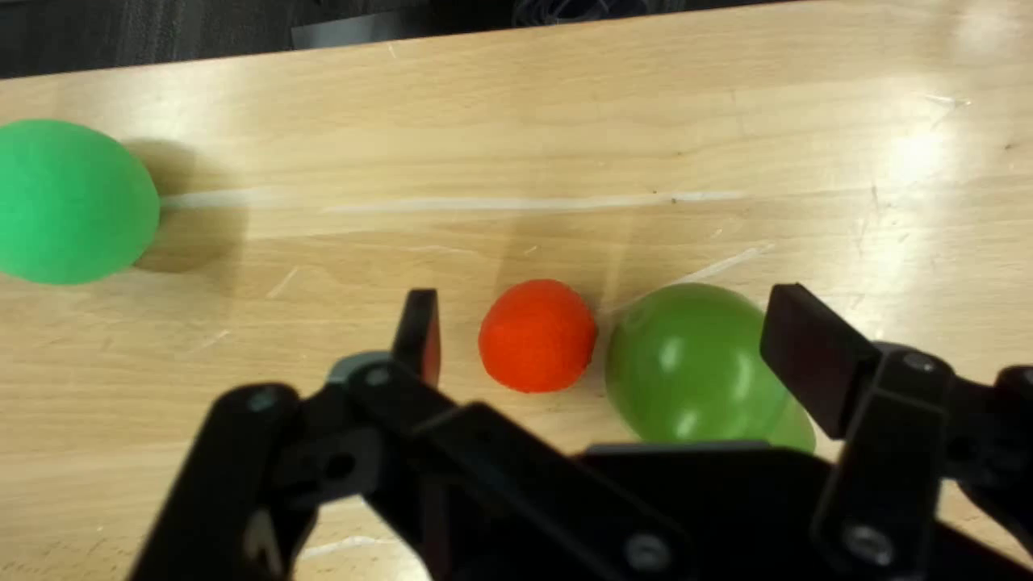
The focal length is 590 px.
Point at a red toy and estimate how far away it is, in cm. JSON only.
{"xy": [537, 334], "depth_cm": 21.0}
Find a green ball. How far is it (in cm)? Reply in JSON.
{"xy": [72, 201], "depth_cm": 20.2}
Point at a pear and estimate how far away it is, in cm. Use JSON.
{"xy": [698, 363], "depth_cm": 19.7}
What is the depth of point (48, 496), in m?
0.27
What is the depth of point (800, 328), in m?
0.14
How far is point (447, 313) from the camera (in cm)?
25.4
